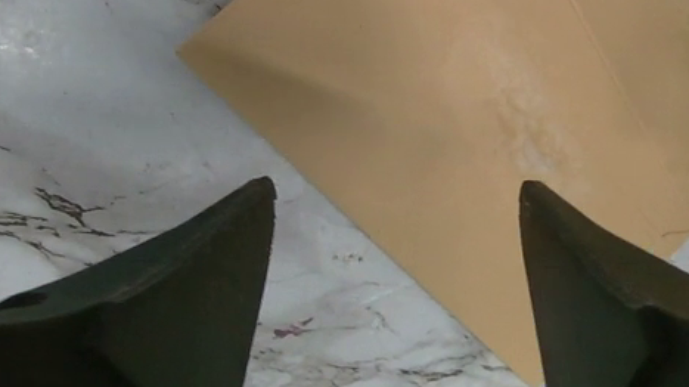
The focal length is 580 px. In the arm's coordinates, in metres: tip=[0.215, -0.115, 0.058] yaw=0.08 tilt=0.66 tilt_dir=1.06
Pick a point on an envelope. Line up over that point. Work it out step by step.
Envelope: at (503, 16)
Going straight down, the gripper lands at: (344, 132)
Gap right in the picture ≈ 0.059 m
Gap up in the picture ≈ 0.034 m
Picture right, in the arm's axes = (cos(yaw), sin(yaw)) = (cos(0.08), sin(0.08)) = (0.997, 0.080)
Picture up, in the arm's axes = (-sin(yaw), cos(yaw)) = (-0.080, 0.997)
Move = gap right × picture right + gap up × picture up = 0.059 × (0.997, 0.080) + 0.034 × (-0.080, 0.997) = (0.056, 0.039) m
New position = tip + move = (0.215, -0.115) + (0.056, 0.039) = (0.271, -0.076) m
Distance to move = √(0.056² + 0.039²) = 0.068 m
Lined up before moving (within 0.02 m)? 0.068 ≥ 0.02, so no
